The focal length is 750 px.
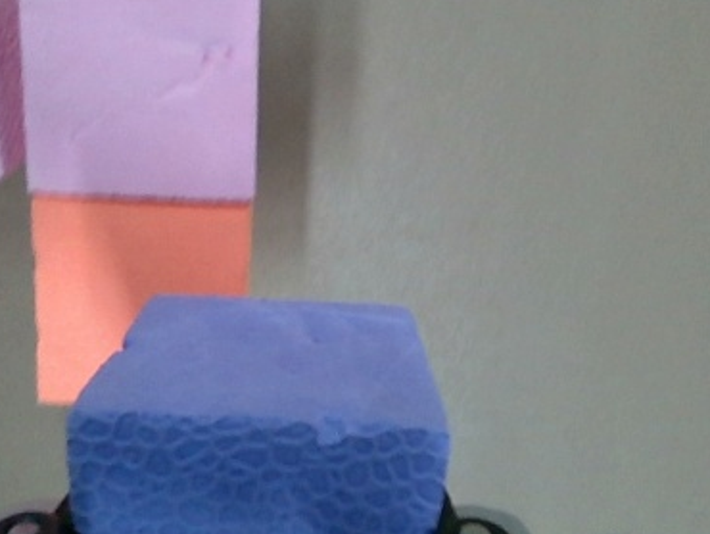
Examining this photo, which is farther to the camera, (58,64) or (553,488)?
(553,488)

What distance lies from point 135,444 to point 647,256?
221mm

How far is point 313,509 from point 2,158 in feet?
0.424

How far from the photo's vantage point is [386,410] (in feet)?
0.389

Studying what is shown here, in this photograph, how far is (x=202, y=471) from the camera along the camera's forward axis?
116 millimetres

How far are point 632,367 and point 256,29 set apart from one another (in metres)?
0.201

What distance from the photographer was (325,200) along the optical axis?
261mm

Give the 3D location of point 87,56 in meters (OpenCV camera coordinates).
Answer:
(-0.068, -0.053, 0.181)

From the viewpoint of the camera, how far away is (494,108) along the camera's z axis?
0.256m

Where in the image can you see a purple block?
(258, 481)

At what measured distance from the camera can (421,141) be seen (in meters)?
0.257

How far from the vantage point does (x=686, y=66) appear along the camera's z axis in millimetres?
258

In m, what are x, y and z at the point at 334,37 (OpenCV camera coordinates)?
(-0.007, -0.076, 0.241)

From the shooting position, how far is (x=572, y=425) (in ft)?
0.997

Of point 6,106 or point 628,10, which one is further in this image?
point 628,10

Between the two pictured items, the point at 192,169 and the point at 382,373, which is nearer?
the point at 382,373

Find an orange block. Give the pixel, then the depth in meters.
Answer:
(133,279), 0.203 meters

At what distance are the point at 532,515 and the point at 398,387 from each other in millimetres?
217

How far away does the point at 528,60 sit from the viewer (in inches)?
9.89
